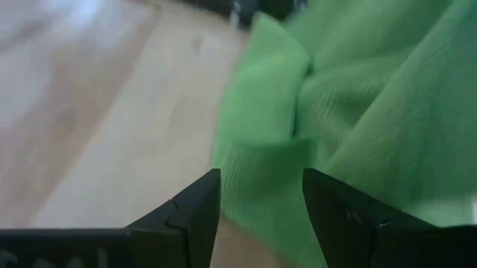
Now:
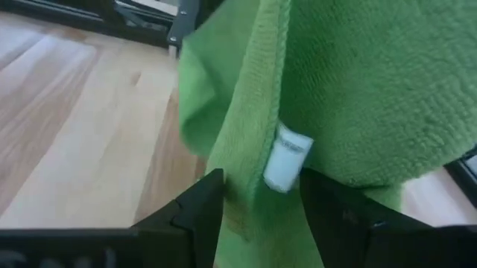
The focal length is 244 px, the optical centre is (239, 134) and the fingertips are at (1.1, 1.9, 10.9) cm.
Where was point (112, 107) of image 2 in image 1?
[172, 74]
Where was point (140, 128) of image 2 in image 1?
[204, 95]
